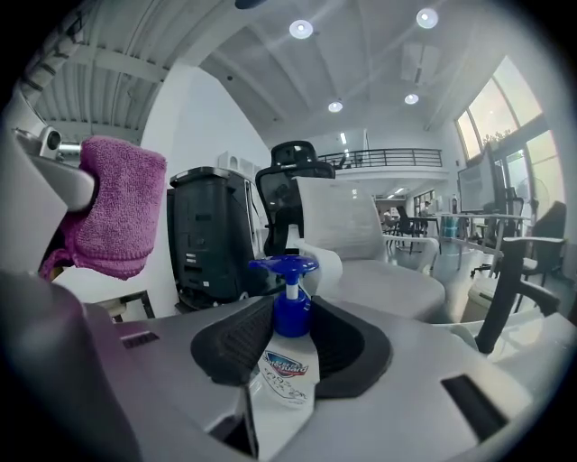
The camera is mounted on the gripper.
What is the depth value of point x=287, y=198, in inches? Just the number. 32.5
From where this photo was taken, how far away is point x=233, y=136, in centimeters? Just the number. 230.3
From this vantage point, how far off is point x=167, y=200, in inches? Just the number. 32.6
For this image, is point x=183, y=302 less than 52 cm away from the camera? nope
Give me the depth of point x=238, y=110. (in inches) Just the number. 91.8
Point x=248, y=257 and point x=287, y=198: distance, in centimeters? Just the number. 55.6
